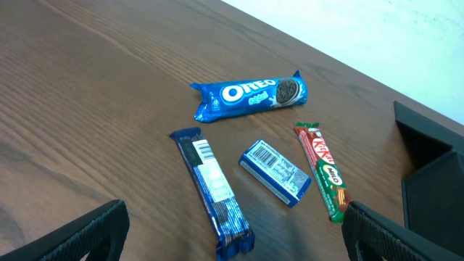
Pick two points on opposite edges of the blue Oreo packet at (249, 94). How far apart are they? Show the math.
Real span ≈ 4.5 cm
Edge pixels: (248, 80), (252, 113)
Span in pixels = √((252 − 248)² + (113 − 80)²) = 33 px
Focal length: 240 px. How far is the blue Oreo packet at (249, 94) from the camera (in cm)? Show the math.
Depth = focal length × real span ÷ span in pixels = 240 × 4.5 ÷ 33 = 32.7 cm
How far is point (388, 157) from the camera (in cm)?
37.0
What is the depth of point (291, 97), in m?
0.345
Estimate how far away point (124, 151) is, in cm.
24.4
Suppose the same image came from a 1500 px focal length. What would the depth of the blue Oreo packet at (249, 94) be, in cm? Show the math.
Depth = focal length × real span ÷ span in pixels = 1500 × 4.5 ÷ 33 = 204.5 cm
